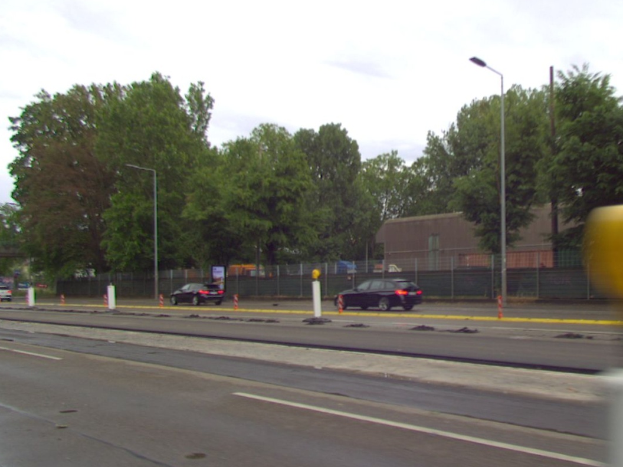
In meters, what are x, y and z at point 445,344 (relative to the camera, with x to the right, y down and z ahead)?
(2.35, 1.88, 10.01)

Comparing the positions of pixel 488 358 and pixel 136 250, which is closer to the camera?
pixel 488 358

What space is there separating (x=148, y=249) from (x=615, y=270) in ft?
131

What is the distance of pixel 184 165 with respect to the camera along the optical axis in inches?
2229

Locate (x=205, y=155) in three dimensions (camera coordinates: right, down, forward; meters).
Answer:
(-9.70, -6.92, 57.02)

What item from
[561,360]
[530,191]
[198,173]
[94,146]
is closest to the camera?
[561,360]

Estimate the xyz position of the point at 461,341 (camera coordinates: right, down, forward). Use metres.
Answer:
(2.67, 1.87, 10.16)

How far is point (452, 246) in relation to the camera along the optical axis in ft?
180

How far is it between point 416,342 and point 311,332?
3.30 meters

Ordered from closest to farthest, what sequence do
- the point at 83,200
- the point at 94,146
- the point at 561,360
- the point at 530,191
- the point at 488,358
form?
the point at 561,360, the point at 488,358, the point at 530,191, the point at 94,146, the point at 83,200

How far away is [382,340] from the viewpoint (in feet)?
36.2

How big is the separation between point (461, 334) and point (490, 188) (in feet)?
66.9

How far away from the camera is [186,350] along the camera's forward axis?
11177 millimetres

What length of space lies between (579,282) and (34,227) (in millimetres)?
62314

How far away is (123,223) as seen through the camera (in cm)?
5433

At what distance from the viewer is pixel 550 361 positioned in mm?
8195

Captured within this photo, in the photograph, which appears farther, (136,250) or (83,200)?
(83,200)

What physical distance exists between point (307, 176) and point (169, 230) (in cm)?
1839

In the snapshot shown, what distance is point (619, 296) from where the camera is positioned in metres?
24.3

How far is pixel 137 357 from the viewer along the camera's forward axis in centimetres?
1016

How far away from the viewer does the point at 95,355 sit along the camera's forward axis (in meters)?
10.7

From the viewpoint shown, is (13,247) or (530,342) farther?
(13,247)

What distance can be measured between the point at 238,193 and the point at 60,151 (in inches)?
1274
